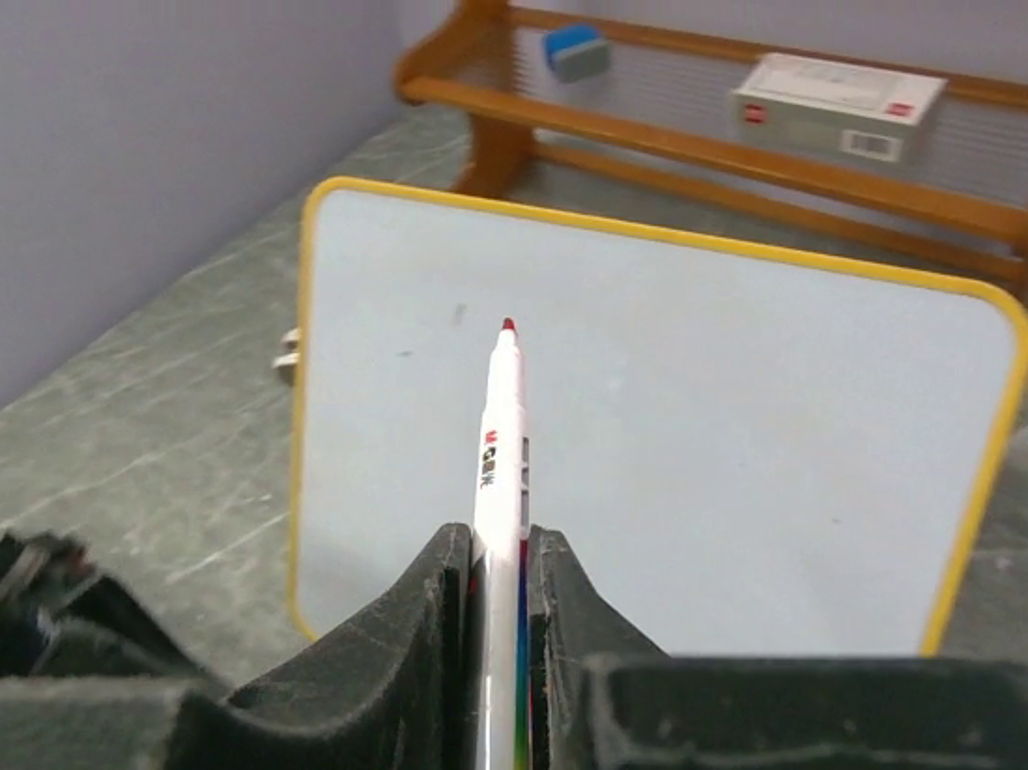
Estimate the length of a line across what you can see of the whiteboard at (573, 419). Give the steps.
Real size ≈ 35.3 cm
Endpoints: (296, 405), (1005, 442)
Size in pixels = √((1005 - 296)² + (442 - 405)²) = 710 px
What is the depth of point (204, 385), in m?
0.718
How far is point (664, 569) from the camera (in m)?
0.382
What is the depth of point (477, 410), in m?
0.412
